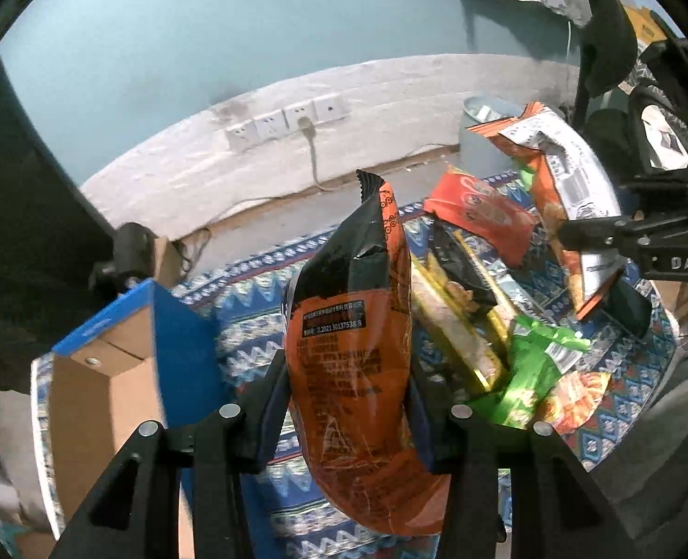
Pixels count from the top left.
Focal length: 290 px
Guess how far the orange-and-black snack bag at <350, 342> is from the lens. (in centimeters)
The depth is 8.8 cm.

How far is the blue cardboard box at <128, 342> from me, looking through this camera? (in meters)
Maybe 0.265 m.

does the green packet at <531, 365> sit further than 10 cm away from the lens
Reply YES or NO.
YES

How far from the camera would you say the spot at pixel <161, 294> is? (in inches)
The camera is 8.9 in from the spot at pixel <161, 294>.

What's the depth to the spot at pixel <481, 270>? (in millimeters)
282 mm or so.

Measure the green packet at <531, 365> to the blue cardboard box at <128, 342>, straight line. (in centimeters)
Approximately 41.6 cm.

